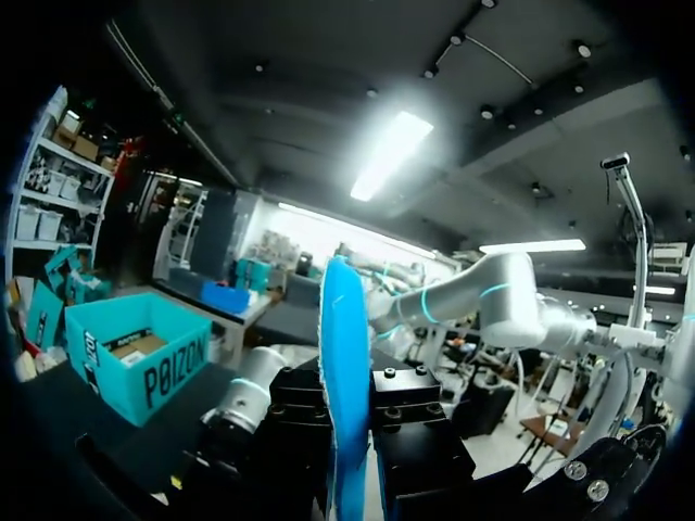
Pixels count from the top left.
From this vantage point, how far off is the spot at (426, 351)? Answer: around 2.060 meters
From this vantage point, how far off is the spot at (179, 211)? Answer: around 3.451 meters
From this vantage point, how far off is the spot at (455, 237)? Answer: around 6.171 meters
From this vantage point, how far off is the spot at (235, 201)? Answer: around 1.612 meters
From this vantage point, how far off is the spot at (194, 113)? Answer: around 2.265 meters
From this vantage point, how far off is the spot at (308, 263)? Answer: around 5.947 meters
